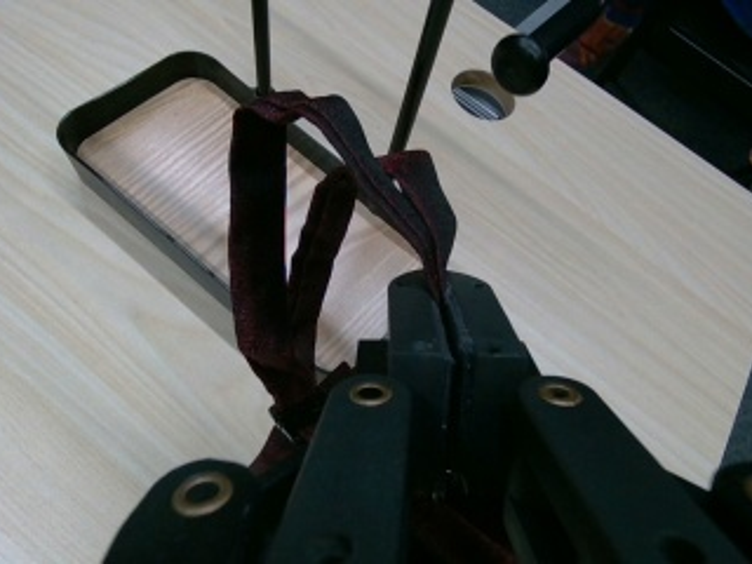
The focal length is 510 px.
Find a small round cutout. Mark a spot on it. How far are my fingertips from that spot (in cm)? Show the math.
Where the fingertips would meet: pixel (429, 311), depth ≈ 11.2 cm
Small round cutout: pixel (480, 95), depth ≈ 37.7 cm
Forward = object depth − fingertip depth = 37.7 − 11.2 = 26.5 cm
Right of the fingertips ≈ 5.9 cm
Down from the fingertips ≈ -14.4 cm
Distance = √(forward² + right² + down²) = √(26.5² + 5.9² + (-14.4)²) = 30.7 cm
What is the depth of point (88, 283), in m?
0.256
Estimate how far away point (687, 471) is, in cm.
28.2
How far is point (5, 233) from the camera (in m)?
0.257
